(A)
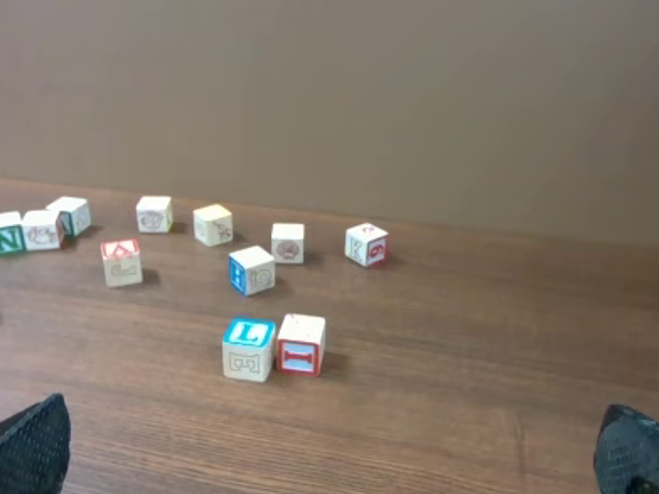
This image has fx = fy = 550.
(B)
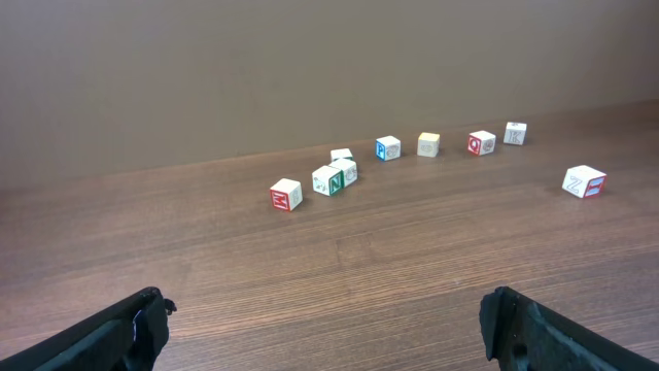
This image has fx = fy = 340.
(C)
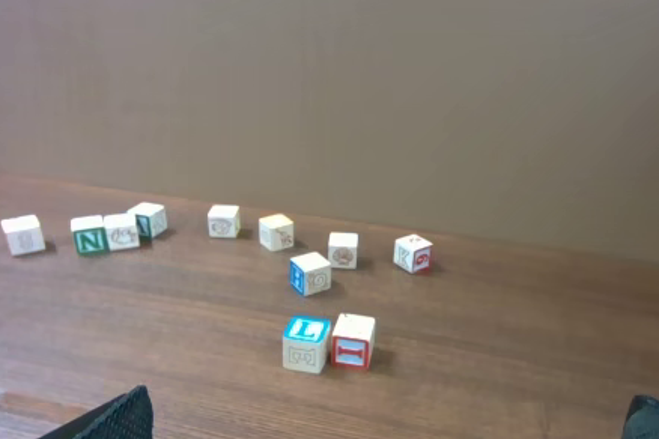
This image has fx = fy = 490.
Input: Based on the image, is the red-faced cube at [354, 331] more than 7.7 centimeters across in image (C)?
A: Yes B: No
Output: B: No
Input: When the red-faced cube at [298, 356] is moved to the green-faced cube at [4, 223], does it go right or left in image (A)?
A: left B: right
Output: A: left
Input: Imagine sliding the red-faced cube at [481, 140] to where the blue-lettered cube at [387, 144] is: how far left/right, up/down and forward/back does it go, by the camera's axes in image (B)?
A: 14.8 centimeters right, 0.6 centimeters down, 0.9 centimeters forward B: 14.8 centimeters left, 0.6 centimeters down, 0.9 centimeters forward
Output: B: 14.8 centimeters left, 0.6 centimeters down, 0.9 centimeters forward
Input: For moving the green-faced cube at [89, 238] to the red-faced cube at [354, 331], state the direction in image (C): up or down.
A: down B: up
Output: A: down
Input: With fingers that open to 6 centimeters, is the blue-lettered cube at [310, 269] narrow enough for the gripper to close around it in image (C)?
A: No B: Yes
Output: B: Yes
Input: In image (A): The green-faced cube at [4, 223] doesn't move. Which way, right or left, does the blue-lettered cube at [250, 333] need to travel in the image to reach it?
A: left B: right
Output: A: left
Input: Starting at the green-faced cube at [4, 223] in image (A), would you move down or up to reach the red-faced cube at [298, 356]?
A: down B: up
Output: A: down
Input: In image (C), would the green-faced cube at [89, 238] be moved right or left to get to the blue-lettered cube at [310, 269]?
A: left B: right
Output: B: right
